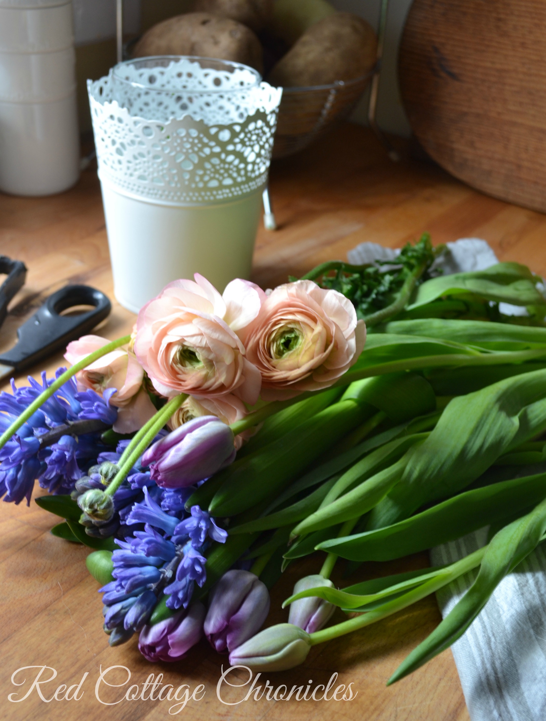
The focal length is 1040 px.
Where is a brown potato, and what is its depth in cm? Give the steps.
Pixel: (202, 40)
Endpoints: (143, 35), (260, 45)
Apparent span = √((260 − 143)² + (45 − 35)²) = 117 px
Physical span ≈ 9.8 cm
Depth = focal length × physical span ÷ apparent span = 1040 × 9.8 ÷ 117 = 87.1 cm
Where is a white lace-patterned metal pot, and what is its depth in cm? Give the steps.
Pixel: (180, 169)
Endpoints: (137, 310), (191, 59)
Apparent span = √((191 − 137)² + (310 − 59)²) = 257 px
Physical span ≈ 17.3 cm
Depth = focal length × physical span ÷ apparent span = 1040 × 17.3 ÷ 257 = 70.0 cm
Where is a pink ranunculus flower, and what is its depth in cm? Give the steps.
Pixel: (199, 339)
Endpoints: (163, 289), (251, 404)
Apparent span = √((251 − 163)² + (404 − 289)²) = 145 px
Physical span ≈ 6.9 cm
Depth = focal length × physical span ÷ apparent span = 1040 × 6.9 ÷ 145 = 49.5 cm
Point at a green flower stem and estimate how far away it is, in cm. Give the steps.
Pixel: (401, 601)
Endpoints: (313, 645), (486, 549)
Apparent span = √((486 − 313)² + (645 − 549)²) = 198 px
Physical span ≈ 9.4 cm
Depth = focal length × physical span ÷ apparent span = 1040 × 9.4 ÷ 198 = 49.4 cm
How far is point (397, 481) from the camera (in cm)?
52.2
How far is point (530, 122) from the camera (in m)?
0.928
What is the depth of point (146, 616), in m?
0.477
